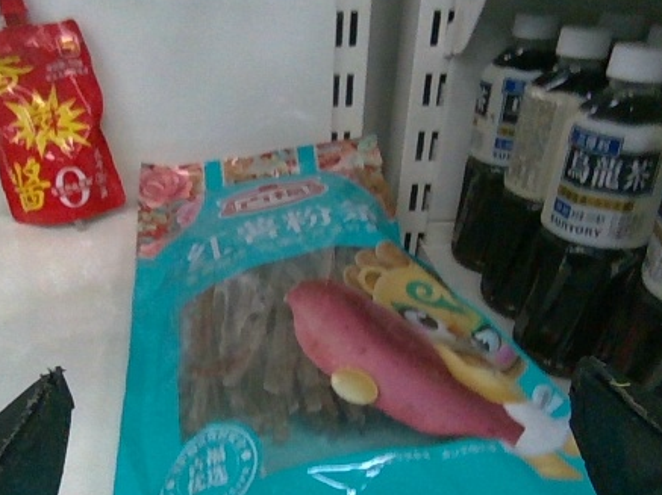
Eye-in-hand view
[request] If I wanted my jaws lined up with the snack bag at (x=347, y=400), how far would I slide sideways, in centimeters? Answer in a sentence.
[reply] The lateral shift required before the jaws line up with the snack bag at (x=347, y=400) is 2.8cm to the right.
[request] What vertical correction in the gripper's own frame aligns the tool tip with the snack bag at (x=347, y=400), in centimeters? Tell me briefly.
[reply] The gripper should go 11.2cm down.
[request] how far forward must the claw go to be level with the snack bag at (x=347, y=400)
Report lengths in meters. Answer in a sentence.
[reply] The forward distance from the fingertips along the tool axis to the snack bag at (x=347, y=400) is 0.120m.
